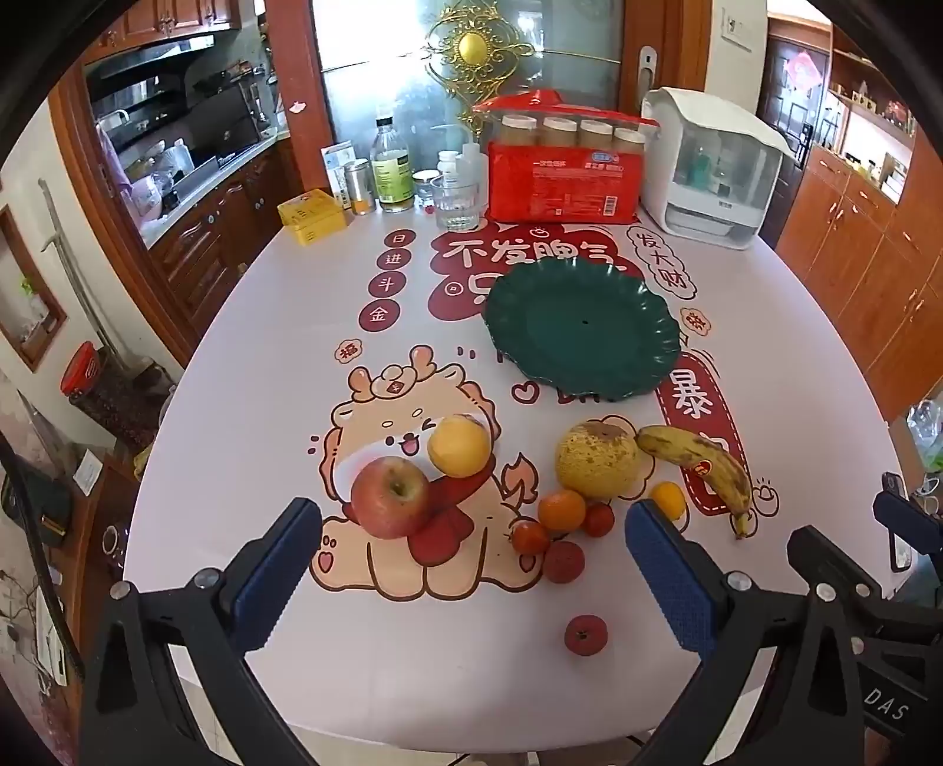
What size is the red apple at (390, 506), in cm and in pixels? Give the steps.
Physical size: about 6.3 cm
Edge pixels: (387, 456), (393, 538)
Size in the image = sqrt((393 - 387)^2 + (538 - 456)^2) = 82 px
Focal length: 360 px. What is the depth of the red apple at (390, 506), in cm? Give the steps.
Distance = focal length * physical size / size in the image = 360 * 6.3 / 82 = 27.7 cm
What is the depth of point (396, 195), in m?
0.600
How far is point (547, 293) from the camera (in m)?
0.448
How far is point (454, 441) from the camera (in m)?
0.291
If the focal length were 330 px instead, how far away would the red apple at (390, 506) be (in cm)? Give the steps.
Distance = focal length * physical size / size in the image = 330 * 6.3 / 82 = 25.4 cm
